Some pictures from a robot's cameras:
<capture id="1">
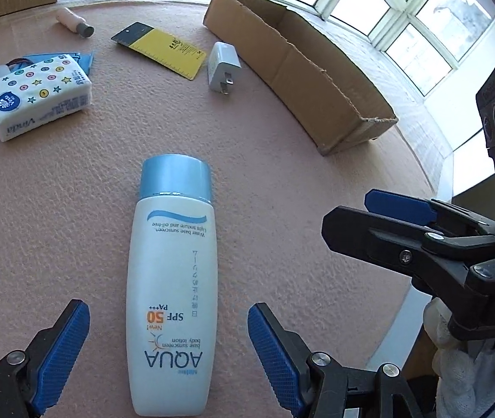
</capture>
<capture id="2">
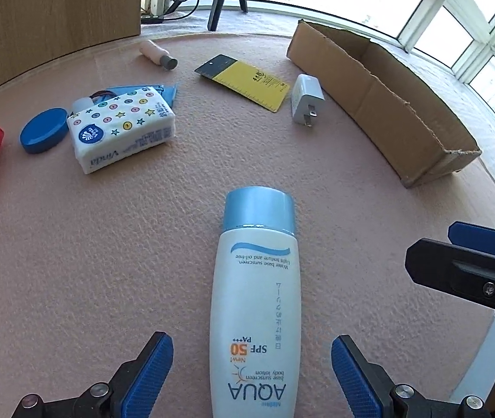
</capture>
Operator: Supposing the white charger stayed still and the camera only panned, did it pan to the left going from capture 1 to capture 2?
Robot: yes
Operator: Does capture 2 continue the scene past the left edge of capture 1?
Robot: yes
